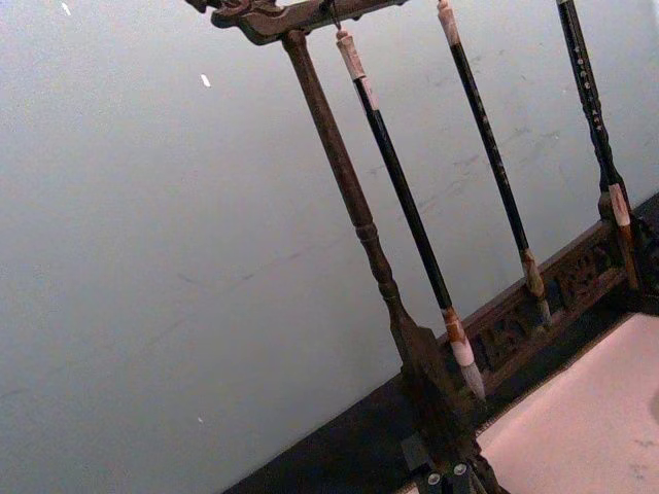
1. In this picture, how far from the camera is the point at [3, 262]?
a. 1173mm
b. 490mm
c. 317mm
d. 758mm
c
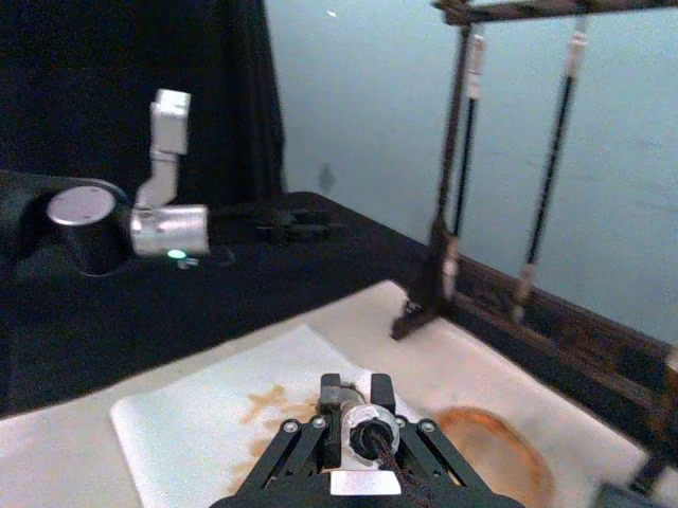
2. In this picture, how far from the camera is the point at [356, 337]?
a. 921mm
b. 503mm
b
